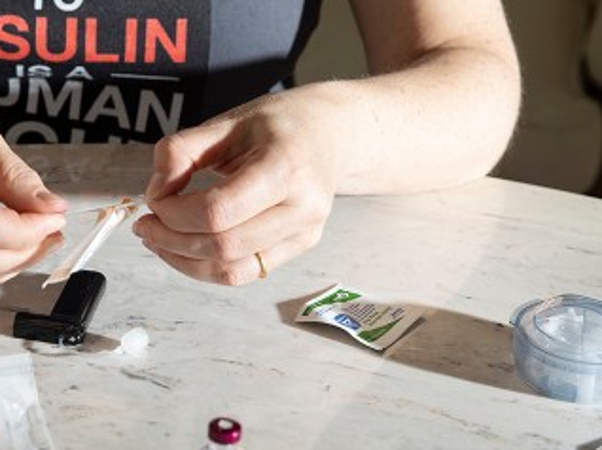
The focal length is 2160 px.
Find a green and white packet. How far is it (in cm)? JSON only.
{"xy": [360, 316], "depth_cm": 97.7}
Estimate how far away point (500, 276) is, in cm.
102.5
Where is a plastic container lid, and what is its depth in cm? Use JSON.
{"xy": [578, 348], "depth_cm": 92.7}
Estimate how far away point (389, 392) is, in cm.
93.1
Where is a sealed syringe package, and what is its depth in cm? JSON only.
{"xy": [8, 449], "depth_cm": 88.0}
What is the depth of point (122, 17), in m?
1.14
